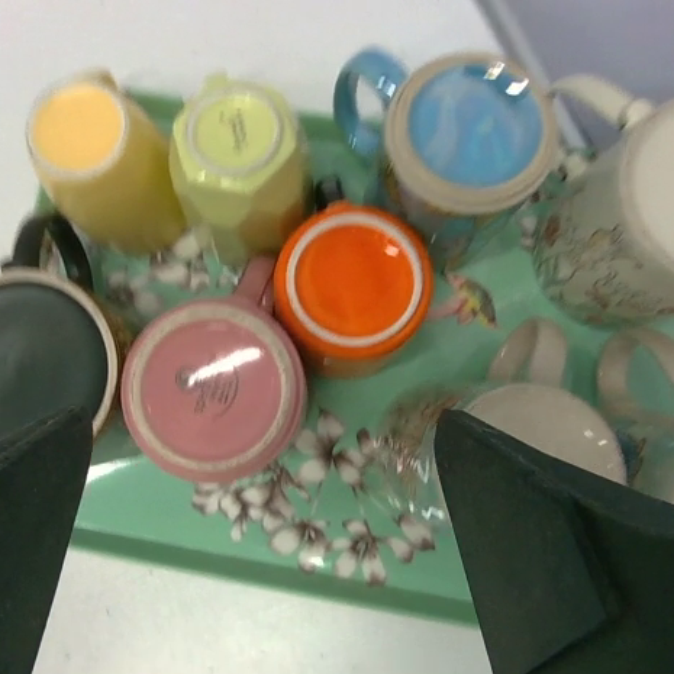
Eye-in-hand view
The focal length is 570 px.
If every pixel's y were replaced by height minus y, which side would the pink mug at column 213, row 380 land on, left or right? -> left
If a card slides sideways across the lens and the orange mug at column 352, row 276 is still visible after the white handle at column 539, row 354 is hidden, which side did the card come from, left or right? -> right
Asked to hand over the left-hand one of the two as seen in the picture, which would you give, the white handle or the pink mug at column 213, row 380? -> the pink mug
Sideways bump of the orange mug at column 352, row 276 with the gripper: trailing edge is right or left, camera view? -> left
Would shifting the gripper to the left, as the camera sees it, shrink its sideways misalignment with the yellow mug at column 97, row 151? -> yes
Would a gripper entering from the right border of the photo reach the yellow mug at column 97, row 151 sooner than one entering from the left border? -> no
